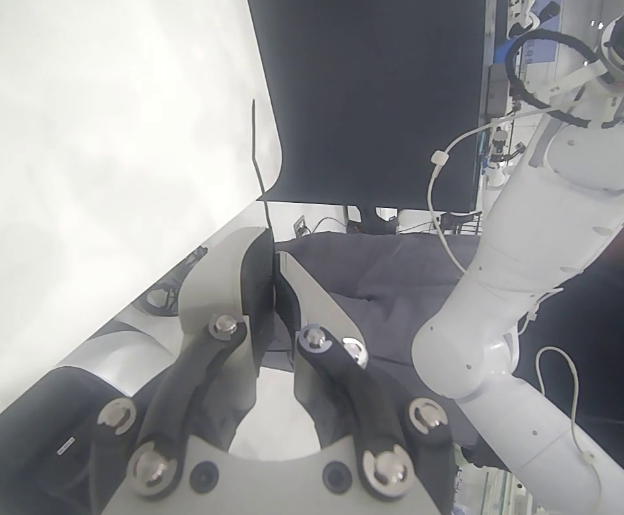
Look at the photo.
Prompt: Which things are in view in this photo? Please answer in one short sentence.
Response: The photo shows a gripper holding a thin dark strip, a white robot arm with cables, a large dark panel, a bright white surface and dark grey fabric.

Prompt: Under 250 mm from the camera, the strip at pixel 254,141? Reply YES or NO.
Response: NO

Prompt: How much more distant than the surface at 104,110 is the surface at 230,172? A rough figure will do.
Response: The depth gap between the surface at 104,110 and the farther surface at 230,172 is 147 mm.

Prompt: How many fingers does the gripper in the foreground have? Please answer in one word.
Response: Two

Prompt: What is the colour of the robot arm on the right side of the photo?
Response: White

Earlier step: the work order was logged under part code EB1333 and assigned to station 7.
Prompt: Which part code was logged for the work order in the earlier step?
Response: The part code logged for the work order was EB1333.

